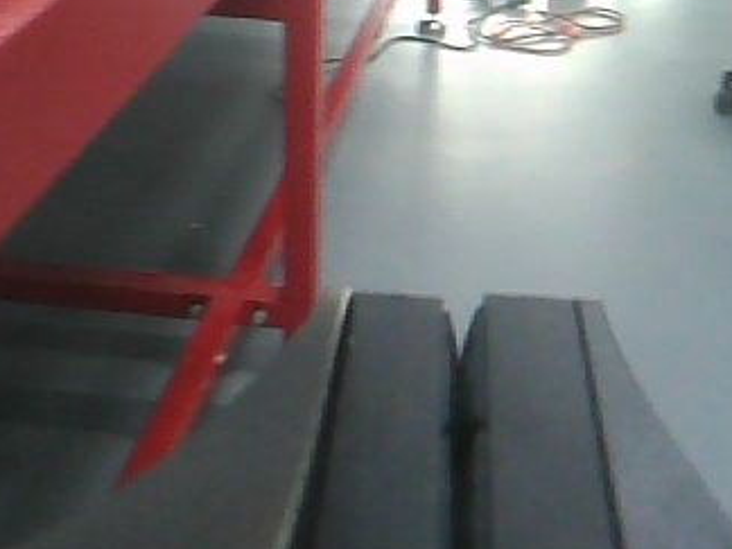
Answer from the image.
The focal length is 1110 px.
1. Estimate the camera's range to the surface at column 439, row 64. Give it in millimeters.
approx. 2365 mm
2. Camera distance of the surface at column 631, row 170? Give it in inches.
approx. 78.2 in
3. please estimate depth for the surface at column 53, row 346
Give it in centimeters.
approx. 153.7 cm
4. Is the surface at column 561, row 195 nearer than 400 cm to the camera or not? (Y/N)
Y
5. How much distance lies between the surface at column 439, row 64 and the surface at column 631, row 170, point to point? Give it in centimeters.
approx. 56.3 cm
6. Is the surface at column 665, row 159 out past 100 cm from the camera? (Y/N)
Y
